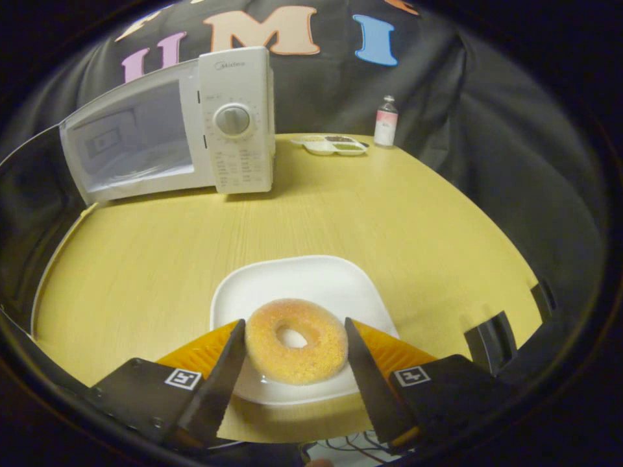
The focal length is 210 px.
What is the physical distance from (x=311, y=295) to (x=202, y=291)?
4.18 inches

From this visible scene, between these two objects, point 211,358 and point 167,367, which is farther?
point 211,358

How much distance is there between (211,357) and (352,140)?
24.24 inches

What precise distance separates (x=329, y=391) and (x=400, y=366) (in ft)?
0.248

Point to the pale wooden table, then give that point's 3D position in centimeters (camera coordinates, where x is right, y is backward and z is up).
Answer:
(150, 259), at (-19.6, -19.6, -3.6)

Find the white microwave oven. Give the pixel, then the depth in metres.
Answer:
(228, 123), 0.207 metres

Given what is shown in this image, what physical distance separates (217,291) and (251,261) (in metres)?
0.053

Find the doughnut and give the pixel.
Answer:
[296,349]

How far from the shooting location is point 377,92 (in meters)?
0.533

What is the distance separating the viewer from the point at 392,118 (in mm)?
485

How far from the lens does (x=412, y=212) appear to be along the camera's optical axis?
0.303m

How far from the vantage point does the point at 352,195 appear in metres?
0.326

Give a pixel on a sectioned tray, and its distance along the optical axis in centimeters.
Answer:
(331,145), 48.8 centimeters

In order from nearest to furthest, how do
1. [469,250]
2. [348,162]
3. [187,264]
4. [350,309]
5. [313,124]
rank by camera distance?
[350,309], [187,264], [469,250], [348,162], [313,124]

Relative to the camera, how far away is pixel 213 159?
0.805ft

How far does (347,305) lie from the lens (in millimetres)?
175

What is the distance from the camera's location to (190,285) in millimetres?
178

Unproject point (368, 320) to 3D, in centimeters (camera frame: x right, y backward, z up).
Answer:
(5.1, -16.3, -8.5)

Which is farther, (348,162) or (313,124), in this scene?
(313,124)

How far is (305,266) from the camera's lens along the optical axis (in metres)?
0.206

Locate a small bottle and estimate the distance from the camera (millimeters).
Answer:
(385, 121), 494 millimeters

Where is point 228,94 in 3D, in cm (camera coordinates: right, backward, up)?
(-9.5, -18.1, 19.3)
